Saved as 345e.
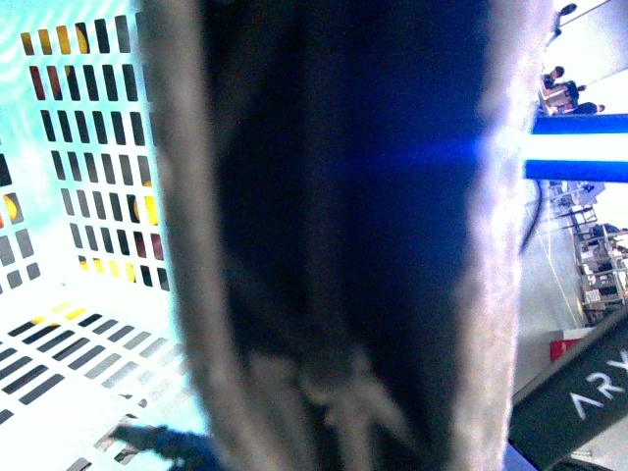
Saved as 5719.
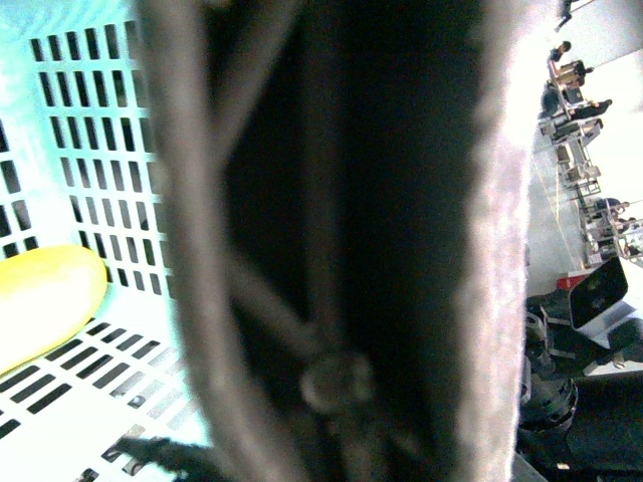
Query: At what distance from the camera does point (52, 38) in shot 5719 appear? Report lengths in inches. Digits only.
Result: 10.3
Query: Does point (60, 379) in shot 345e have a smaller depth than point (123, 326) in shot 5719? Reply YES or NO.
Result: YES.
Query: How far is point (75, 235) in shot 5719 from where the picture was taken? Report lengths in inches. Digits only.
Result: 11.7
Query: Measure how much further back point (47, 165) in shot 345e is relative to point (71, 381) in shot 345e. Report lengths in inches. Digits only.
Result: 1.8
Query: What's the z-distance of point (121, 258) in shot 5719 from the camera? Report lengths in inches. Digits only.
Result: 11.8
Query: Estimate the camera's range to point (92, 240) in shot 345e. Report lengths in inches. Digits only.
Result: 11.8
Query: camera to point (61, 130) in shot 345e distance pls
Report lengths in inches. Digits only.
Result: 11.0
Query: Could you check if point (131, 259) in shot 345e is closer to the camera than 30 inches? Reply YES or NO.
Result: YES.
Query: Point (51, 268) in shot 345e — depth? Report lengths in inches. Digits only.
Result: 11.9
